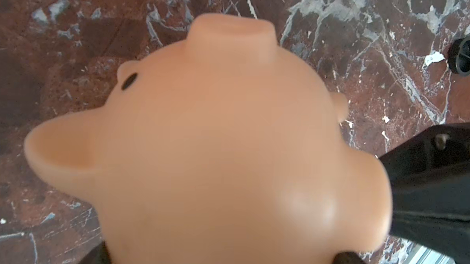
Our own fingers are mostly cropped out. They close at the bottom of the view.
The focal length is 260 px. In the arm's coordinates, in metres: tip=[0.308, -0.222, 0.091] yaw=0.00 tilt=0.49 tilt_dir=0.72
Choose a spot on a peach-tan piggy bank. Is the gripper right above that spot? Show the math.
Peach-tan piggy bank: pixel (217, 171)
Going straight down, the gripper lands at: (219, 258)
Offset right in the picture: about -0.007 m
Offset up in the picture: about 0.038 m
Picture right, in the arm's axes = (cos(yaw), sin(yaw)) = (cos(0.00), sin(0.00)) = (1.000, 0.000)
Picture up, in the arm's axes = (-sin(yaw), cos(yaw)) = (0.000, 1.000)
Move = offset right * picture right + offset up * picture up = -0.007 * (1.000, 0.000) + 0.038 * (0.000, 1.000) = (-0.007, 0.038) m
Target = tip + move = (0.308, -0.222) + (-0.007, 0.038) = (0.301, -0.184) m
Distance to move = sqrt((-0.007)^2 + 0.038^2) = 0.039 m
Lined up (within 0.02 m)? 0.039 >= 0.02, so no
